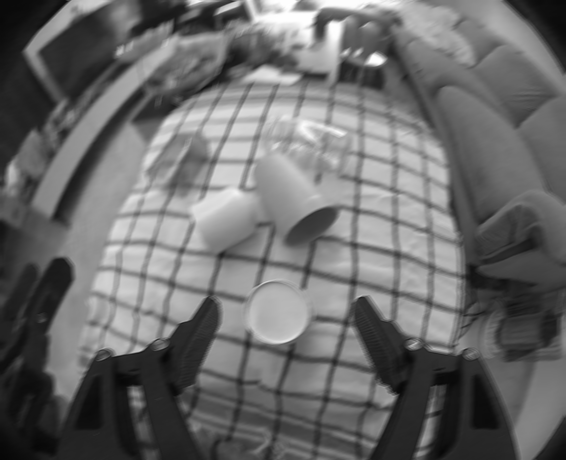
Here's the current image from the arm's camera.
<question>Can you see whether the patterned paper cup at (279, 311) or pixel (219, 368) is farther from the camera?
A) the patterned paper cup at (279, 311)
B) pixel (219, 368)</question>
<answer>B) pixel (219, 368)</answer>
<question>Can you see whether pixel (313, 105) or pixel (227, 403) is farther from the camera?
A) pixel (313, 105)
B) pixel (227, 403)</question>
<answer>A) pixel (313, 105)</answer>
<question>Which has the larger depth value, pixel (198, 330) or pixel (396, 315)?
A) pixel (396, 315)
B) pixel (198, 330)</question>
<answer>A) pixel (396, 315)</answer>
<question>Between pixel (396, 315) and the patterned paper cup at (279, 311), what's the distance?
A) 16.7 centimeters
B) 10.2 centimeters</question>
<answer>A) 16.7 centimeters</answer>
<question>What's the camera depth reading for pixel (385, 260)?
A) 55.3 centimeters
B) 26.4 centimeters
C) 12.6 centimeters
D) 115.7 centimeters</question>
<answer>B) 26.4 centimeters</answer>
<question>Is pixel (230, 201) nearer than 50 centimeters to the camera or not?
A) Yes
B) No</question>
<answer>A) Yes</answer>
